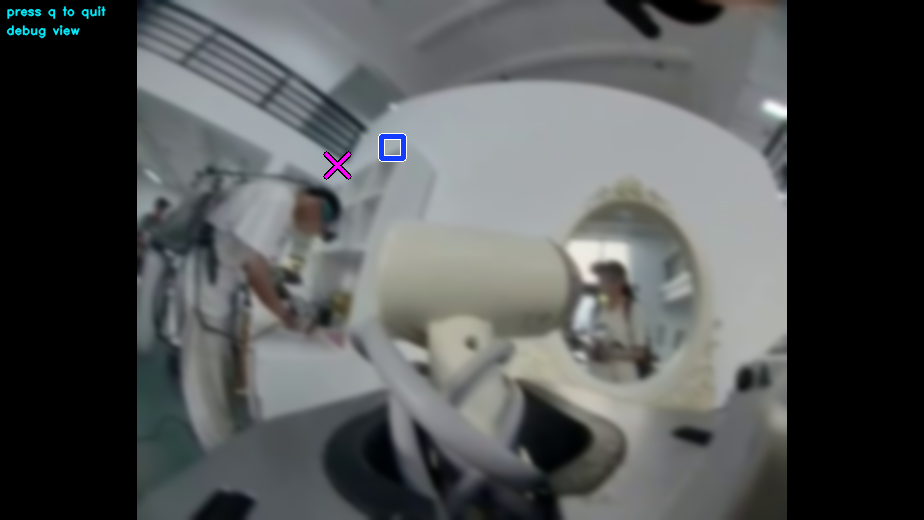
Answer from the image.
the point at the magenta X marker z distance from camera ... 7.9 feet
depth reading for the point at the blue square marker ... 5.6 feet
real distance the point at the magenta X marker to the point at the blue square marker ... 4.4 feet
